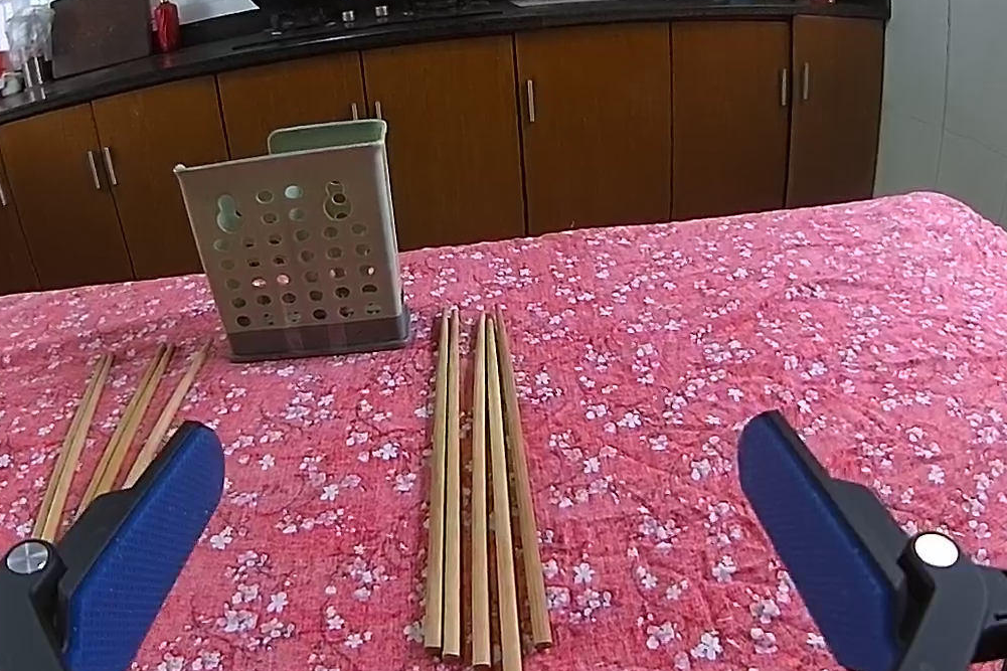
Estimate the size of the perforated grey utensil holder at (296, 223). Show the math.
Actual size ≈ 15.5 cm
Edges: (278, 131), (307, 355)
Size in the image = √((307 − 278)² + (355 − 131)²) = 226 px
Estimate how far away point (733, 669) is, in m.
0.180
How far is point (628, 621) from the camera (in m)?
0.209
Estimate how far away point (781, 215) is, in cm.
56.9
